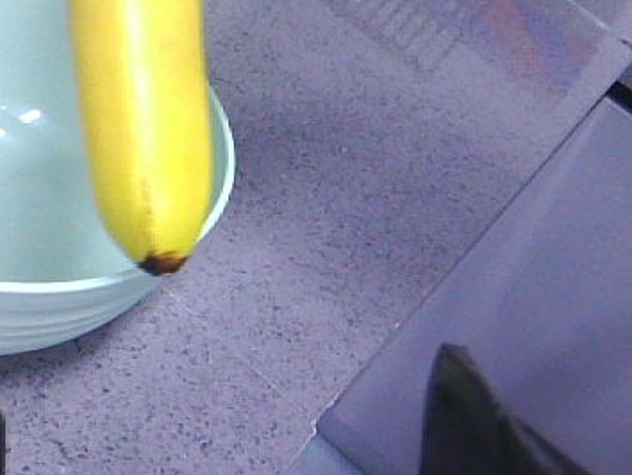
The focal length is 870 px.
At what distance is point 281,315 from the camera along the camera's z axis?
0.445m

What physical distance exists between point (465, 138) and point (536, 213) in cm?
43.0

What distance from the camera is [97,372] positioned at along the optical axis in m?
0.371

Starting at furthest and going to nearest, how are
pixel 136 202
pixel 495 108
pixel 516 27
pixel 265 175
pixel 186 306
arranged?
pixel 516 27
pixel 495 108
pixel 265 175
pixel 186 306
pixel 136 202

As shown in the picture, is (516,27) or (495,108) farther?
(516,27)

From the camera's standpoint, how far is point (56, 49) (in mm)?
403

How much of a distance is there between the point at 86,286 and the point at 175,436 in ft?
0.386

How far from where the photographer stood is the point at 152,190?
0.815ft

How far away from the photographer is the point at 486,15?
823 millimetres

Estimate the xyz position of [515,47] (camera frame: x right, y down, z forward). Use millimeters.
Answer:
(175, -168, 800)

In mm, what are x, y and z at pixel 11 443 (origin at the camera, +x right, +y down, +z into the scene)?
(-118, 80, 331)

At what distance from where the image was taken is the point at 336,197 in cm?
53.5

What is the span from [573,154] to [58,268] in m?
0.747

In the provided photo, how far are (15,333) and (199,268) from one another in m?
0.159

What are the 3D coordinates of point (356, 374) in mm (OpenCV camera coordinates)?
(20, 68, 441)

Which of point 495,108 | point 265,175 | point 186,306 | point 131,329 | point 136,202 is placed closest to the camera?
point 136,202

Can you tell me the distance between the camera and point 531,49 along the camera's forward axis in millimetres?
812

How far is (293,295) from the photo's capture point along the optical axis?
45.9 cm

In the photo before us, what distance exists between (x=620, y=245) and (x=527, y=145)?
15.96 inches

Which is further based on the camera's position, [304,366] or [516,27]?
[516,27]

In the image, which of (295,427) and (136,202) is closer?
(136,202)

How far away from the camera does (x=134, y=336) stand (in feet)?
1.292

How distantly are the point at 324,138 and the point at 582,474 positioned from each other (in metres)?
0.490
